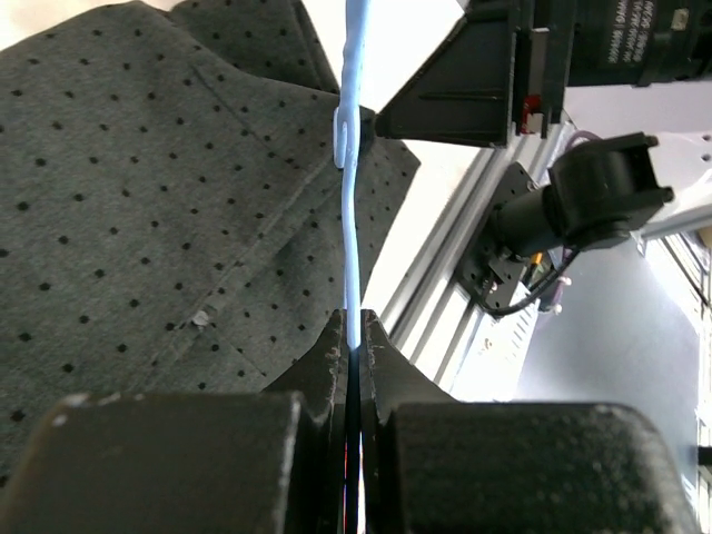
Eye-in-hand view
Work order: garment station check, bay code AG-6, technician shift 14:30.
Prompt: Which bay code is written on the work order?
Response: The bay code is AG-6.

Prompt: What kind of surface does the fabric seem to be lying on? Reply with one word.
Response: Table

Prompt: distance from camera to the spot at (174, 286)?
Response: Roughly 232 mm

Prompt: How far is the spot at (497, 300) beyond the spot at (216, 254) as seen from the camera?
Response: Roughly 183 mm

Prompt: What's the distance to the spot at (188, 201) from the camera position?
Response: Roughly 251 mm

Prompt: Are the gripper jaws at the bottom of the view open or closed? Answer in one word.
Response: Closed

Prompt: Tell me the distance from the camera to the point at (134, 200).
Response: Roughly 236 mm

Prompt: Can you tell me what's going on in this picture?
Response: A gripper holds a thin pale-blue item that looks like a hanger over a dark grey dotted garment, with black robotic equipment on the right.

